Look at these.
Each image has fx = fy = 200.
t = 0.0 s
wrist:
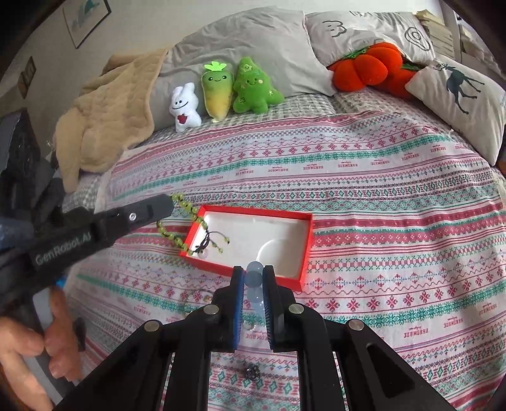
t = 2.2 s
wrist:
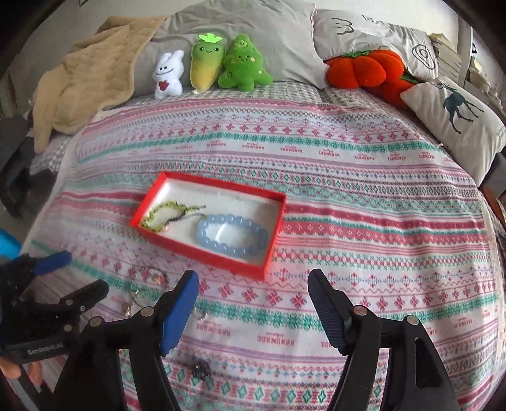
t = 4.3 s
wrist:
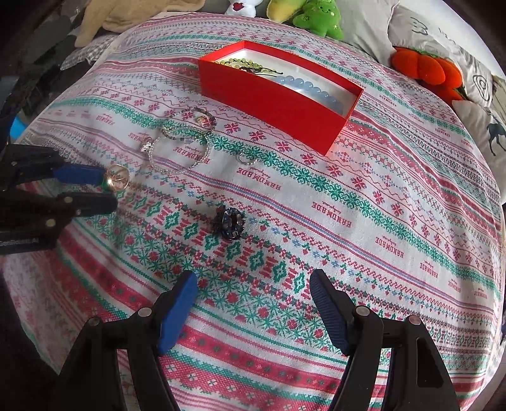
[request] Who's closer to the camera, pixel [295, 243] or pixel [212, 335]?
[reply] pixel [212, 335]
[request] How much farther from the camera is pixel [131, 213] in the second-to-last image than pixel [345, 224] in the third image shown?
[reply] 0.126 metres
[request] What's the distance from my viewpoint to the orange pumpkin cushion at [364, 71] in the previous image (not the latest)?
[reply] about 0.433 metres
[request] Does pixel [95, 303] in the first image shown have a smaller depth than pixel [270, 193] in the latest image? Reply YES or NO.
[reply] NO
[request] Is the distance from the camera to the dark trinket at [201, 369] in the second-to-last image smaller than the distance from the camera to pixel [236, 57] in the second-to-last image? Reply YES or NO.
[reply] YES
